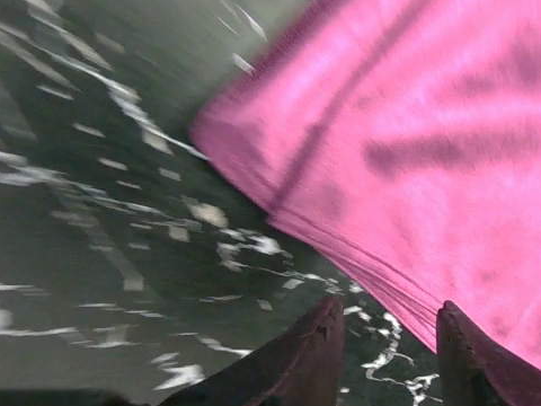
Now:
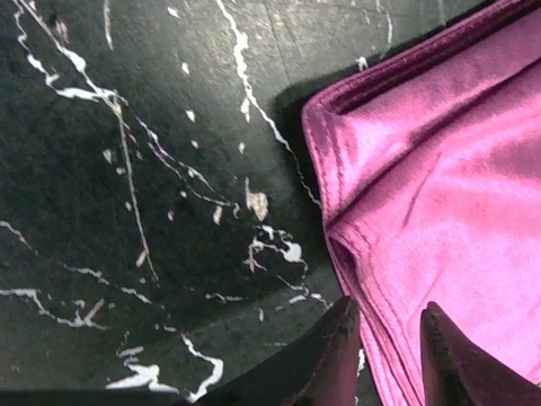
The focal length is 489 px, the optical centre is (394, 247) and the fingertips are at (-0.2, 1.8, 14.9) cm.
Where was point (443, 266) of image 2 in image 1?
[438, 216]
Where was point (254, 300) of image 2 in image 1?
[251, 294]
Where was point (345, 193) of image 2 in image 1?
[277, 182]
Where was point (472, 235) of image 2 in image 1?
[457, 175]
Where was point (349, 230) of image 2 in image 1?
[293, 218]
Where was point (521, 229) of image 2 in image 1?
[518, 152]
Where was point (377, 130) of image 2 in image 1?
[277, 115]
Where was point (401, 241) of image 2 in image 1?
[371, 207]
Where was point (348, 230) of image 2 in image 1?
[293, 218]
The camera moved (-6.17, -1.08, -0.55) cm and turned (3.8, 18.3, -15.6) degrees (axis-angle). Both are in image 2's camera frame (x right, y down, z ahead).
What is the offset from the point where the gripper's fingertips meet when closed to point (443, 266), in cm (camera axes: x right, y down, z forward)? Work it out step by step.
In image 1: (438, 216)
Lens distortion: small
Corrected for the turn = (438, 216) rotated by (-3.8, -18.3, 15.6) degrees = (284, 240)
Disparity in x = 284 - 443 = -159 px
Pixels from centre = 284 - 394 = -110 px
Depth = (focal length * move right - pixels from centre * move ahead) / disparity = (489 * (-6.17) - (-110) * (-0.55)) / (-159) = (-3017.13 - 60.5) / (-159) = -3077.63 / (-159) = 19.4 cm
Right of the camera = (x - centre x) * depth / focal length = (443 - 394) * 19.4 / 489 = 1.9 cm
Down from the camera = (y - centre y) * depth / focal length = (266 - 247) * 19.4 / 489 = 0.8 cm
Offset = (right, down, depth) - fingertips = (1.9, 0.8, 19.4) - (-0.2, 1.8, 14.9) = (2.1, -1.0, 4.5) cm
Would closing now pinch that exact spot? no
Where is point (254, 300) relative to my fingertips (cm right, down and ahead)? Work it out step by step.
In image 1: (251, 294)
Lens distortion: small
Corrected for the turn = (251, 294) rotated by (-3.8, -18.3, 15.6) degrees = (43, 266)
Disparity in x = 43 - 254 = -211 px
Pixels from centre = 43 - 394 = -351 px
Depth = (focal length * move right - pixels from centre * move ahead) / disparity = (489 * (-6.17) - (-351) * (-0.55)) / (-211) = (-3017.13 - 193.05) / (-211) = -3210.18 / (-211) = 15.2 cm
Right of the camera = (x - centre x) * depth / focal length = (254 - 394) * 15.2 / 489 = -4.4 cm
Down from the camera = (y - centre y) * depth / focal length = (300 - 247) * 15.2 / 489 = 1.6 cm
Offset = (right, down, depth) - fingertips = (-4.4, 1.6, 15.2) - (-0.2, 1.8, 14.9) = (-4.2, -0.2, 0.3) cm
Would closing now pinch that exact spot? maybe
